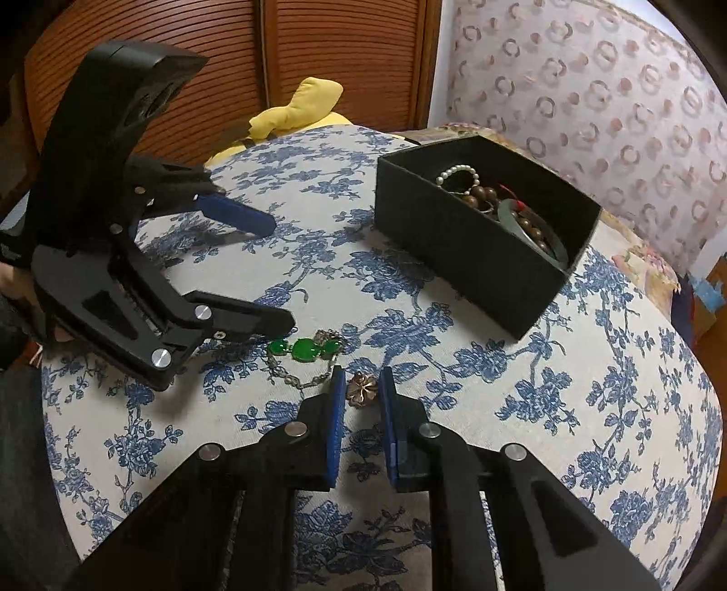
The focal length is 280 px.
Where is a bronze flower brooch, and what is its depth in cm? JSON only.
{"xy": [361, 387], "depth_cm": 12.6}
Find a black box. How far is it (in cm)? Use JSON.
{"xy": [473, 254], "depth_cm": 13.8}
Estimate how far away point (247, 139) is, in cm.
49.4
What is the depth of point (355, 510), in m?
0.09
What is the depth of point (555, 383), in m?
0.13
